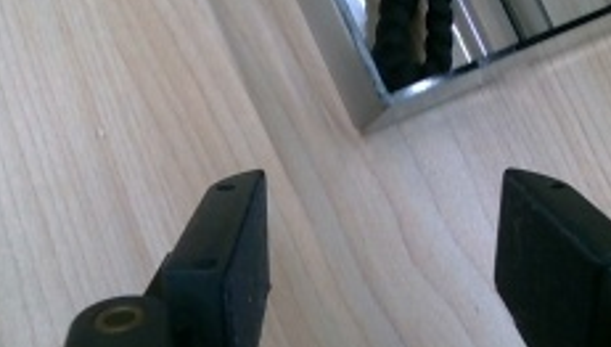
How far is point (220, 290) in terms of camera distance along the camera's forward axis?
0.231 feet

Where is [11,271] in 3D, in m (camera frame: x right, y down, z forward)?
(-0.078, 0.026, 0.156)

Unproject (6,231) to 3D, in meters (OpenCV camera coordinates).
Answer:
(-0.080, 0.016, 0.157)

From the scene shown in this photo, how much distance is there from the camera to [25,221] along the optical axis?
0.158 meters

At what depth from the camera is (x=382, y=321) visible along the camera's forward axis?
0.551 ft

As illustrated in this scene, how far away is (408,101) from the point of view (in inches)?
6.41

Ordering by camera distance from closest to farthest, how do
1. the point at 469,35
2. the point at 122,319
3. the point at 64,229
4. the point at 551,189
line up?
the point at 122,319 < the point at 551,189 < the point at 64,229 < the point at 469,35

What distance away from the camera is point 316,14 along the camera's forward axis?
171 mm

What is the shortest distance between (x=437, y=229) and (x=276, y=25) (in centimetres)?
7.9

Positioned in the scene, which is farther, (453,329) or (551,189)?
(453,329)

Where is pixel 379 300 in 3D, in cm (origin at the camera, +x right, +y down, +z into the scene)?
(2.2, 3.7, 16.8)

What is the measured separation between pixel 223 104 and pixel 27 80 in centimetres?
5.4

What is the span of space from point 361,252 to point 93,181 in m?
0.078

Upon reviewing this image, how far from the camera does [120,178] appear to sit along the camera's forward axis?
0.534ft

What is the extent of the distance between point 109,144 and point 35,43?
0.035 metres

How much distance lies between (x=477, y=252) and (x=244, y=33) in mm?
97

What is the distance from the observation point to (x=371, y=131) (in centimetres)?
17.4

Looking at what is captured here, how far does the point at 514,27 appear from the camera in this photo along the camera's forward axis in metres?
0.186

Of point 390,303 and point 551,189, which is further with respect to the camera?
point 390,303

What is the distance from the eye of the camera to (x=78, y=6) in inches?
6.58

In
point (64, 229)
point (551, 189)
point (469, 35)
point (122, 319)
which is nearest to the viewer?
point (122, 319)

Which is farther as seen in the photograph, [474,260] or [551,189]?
[474,260]
